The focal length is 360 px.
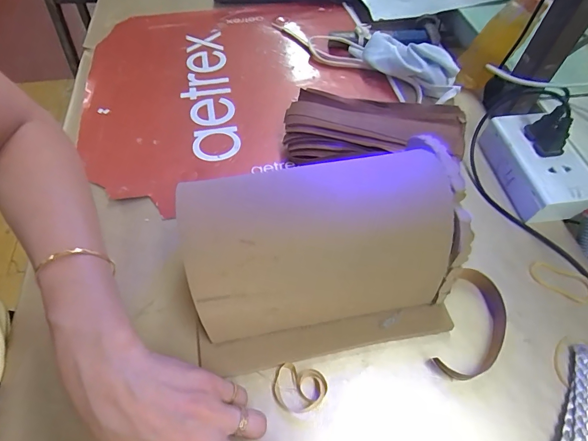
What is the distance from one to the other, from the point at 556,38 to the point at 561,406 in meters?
0.342

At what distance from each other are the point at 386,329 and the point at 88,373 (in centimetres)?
21.6

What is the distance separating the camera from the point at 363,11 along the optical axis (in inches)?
22.62

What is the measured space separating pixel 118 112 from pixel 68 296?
0.292m

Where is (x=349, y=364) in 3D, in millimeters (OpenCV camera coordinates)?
(45, 117, 292)

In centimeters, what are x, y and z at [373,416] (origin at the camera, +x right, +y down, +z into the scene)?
(6.0, 14.8, 27.1)

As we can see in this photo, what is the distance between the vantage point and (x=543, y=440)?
264 mm

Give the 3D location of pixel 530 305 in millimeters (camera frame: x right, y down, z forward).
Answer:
(214, 77, 324)

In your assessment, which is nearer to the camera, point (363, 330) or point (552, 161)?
point (363, 330)

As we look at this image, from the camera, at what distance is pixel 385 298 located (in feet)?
0.943

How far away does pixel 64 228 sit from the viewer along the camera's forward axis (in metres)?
0.260

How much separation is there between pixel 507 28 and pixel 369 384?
436 mm

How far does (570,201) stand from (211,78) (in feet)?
1.448

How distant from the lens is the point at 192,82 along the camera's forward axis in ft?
1.592

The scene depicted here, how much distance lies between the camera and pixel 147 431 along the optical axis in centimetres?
21.0

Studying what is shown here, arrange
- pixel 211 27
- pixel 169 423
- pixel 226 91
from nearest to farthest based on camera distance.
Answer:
pixel 169 423 < pixel 226 91 < pixel 211 27

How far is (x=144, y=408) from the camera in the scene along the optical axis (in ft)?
0.707

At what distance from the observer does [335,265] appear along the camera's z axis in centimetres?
25.2

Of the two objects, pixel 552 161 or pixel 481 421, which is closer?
pixel 481 421

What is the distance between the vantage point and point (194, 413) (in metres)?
0.217

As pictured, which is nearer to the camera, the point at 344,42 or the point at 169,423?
the point at 169,423

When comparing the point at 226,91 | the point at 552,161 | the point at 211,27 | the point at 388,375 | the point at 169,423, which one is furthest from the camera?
the point at 211,27
